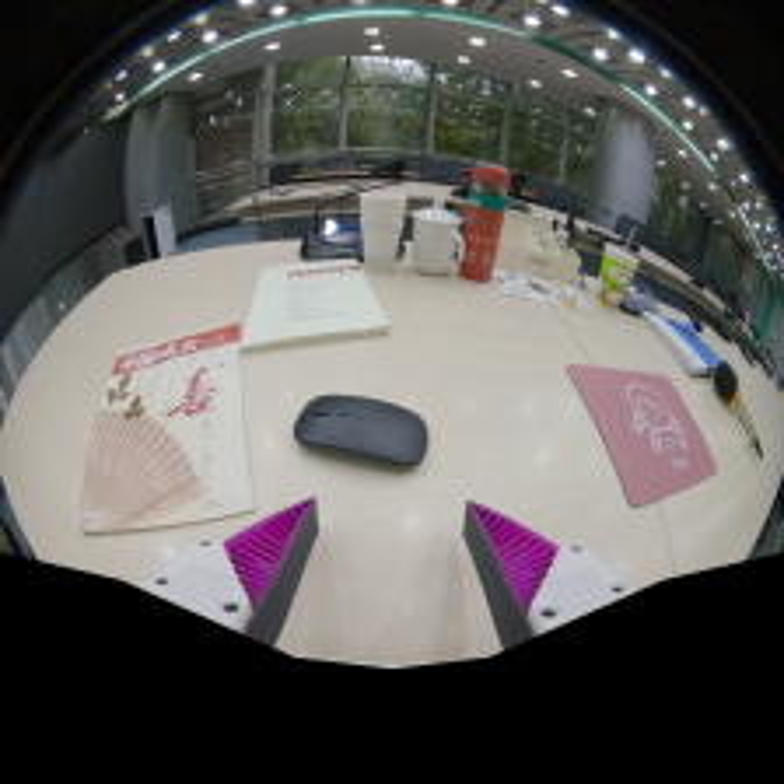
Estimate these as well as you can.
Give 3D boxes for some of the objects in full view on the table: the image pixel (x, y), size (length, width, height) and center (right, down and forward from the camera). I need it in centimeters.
- black computer mouse: [372, 428]; [10.8, 5.4, 1.9]; [-2.6, 3.3, 25.5] cm

